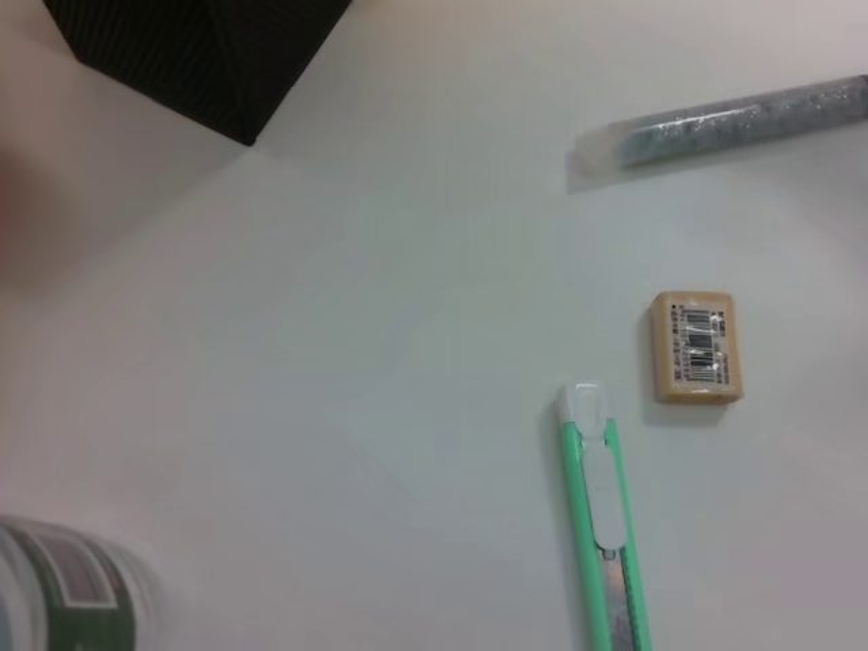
If the tan eraser at <697, 369> were pushed sideways toward the image's nearest edge, would it go left or right?
right
If someone accidentally deleted half the image and the tan eraser at <697, 369> survived, which half went, right or left?
left
